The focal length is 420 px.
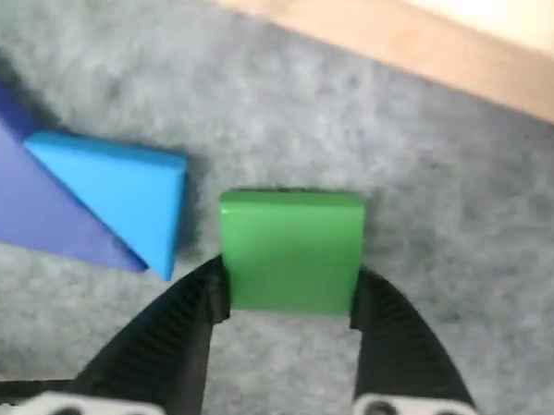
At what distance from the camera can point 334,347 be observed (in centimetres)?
13.3

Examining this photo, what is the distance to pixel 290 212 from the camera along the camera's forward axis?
0.313 ft

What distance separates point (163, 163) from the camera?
3.76 inches

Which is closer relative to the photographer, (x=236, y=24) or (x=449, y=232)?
(x=236, y=24)

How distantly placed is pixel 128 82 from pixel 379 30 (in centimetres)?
5.5

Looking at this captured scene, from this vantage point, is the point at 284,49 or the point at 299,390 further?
the point at 299,390

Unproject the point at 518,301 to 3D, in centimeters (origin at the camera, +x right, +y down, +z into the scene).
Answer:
(6.9, 2.7, 11.9)

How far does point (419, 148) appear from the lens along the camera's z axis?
9.6 cm

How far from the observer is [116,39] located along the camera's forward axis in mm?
89

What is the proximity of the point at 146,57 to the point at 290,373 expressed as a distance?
10.7cm

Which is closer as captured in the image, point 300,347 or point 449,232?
point 449,232

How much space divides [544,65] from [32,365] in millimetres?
175

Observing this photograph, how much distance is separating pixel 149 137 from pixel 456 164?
0.240 feet

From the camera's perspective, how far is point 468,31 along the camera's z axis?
2.95 inches

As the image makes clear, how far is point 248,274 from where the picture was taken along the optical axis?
0.350 feet

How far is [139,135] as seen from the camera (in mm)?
100

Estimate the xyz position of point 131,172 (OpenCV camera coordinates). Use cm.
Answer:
(-3.3, -0.8, 9.5)

